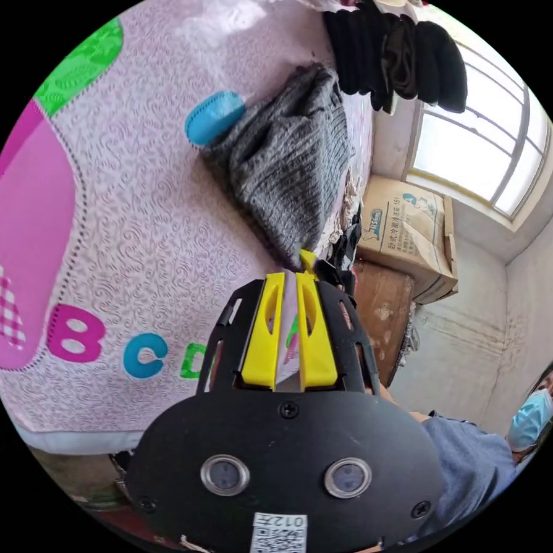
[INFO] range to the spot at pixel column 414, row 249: 1.28 meters.
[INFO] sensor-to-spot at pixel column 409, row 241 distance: 1.32 meters.
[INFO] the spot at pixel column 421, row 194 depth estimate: 1.51 meters.
